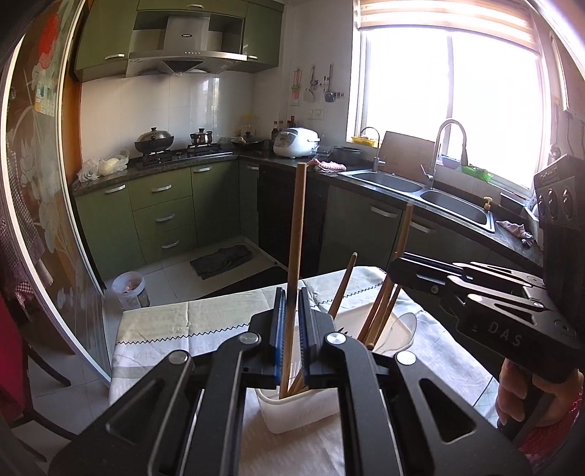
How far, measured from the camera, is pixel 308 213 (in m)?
1.236

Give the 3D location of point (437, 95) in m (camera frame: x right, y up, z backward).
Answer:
(0.937, 0.927, -0.988)

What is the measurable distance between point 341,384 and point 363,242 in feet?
3.299

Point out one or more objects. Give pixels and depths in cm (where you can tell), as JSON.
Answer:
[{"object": "cloth-covered table", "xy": [165, 325], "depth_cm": 33.6}, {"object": "white plastic utensil holder", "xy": [298, 411]}, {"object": "steel double sink", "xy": [453, 209]}]

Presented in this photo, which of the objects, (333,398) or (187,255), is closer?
(333,398)

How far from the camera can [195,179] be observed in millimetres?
1466

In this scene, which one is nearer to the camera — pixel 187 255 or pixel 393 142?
pixel 393 142

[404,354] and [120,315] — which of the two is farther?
[120,315]

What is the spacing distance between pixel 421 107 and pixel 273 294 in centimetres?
148.5

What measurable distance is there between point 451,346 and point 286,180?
46.33 inches

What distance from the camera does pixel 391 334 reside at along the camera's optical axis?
190 mm

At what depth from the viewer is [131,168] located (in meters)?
1.233

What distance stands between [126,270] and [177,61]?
5.249 feet

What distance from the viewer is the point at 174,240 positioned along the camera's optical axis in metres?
1.532

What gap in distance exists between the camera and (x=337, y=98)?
1.435 metres

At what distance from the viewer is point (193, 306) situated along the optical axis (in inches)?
15.23

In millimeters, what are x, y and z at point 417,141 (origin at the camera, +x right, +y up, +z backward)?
(762, 588, -1104)

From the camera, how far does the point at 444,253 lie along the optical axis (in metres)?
0.722
